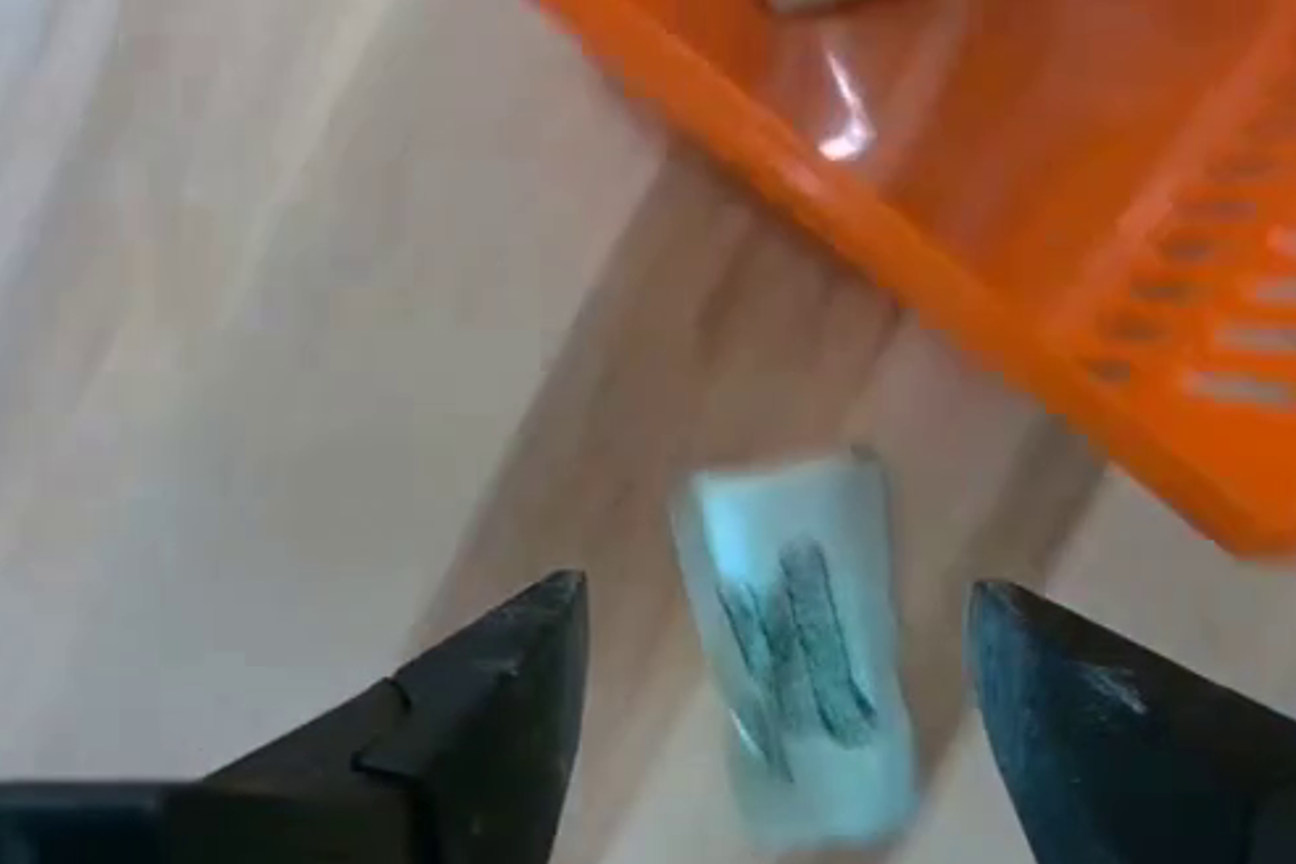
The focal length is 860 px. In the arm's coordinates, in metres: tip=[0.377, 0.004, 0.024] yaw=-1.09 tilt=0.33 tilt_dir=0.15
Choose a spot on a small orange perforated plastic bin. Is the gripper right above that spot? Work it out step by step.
Small orange perforated plastic bin: pixel (1197, 190)
Going straight down, the gripper lands at: (763, 589)
Error right in the image ≈ 0.066 m
Error up in the image ≈ 0.061 m
Image right, in the arm's axes = (cos(yaw), sin(yaw)) = (cos(-1.09), sin(-1.09)) = (0.462, -0.887)
Image up, in the arm's axes = (-sin(yaw), cos(yaw)) = (0.887, 0.462)
Move = error right × image right + error up × image up = 0.066 × (0.462, -0.887) + 0.061 × (0.887, 0.462) = (0.085, -0.030) m
Target = tip + move = (0.377, 0.004) + (0.085, -0.030) = (0.462, -0.026) m
Length of the move = √(0.085² + (-0.030)²) = 0.090 m
Lined up (within 0.02 m)? 0.090 ≥ 0.02, so no
